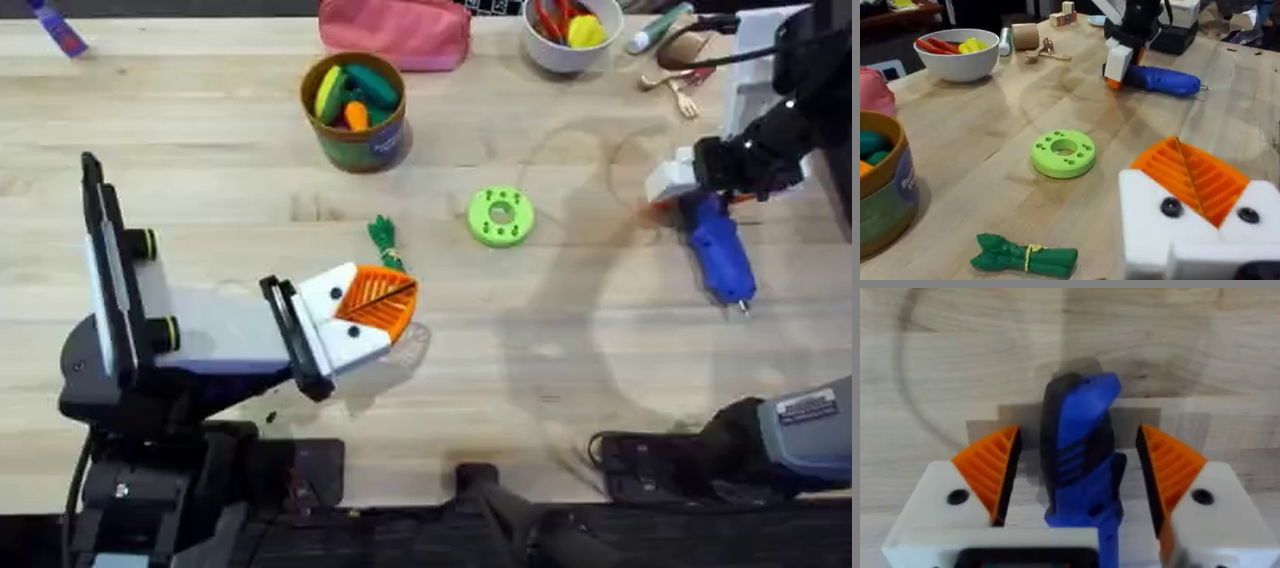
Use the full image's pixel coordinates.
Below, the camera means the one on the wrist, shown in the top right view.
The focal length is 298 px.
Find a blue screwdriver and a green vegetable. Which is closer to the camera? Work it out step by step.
Blue screwdriver: pixel (1164, 82), depth ≈ 58.2 cm
Green vegetable: pixel (1026, 256), depth ≈ 28.4 cm
Comparison: 28.4 < 58.2
Closer: green vegetable
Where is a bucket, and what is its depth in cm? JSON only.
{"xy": [882, 206], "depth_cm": 27.4}
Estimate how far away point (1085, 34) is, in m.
0.873
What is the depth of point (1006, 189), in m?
0.373
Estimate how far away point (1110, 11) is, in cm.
54.1
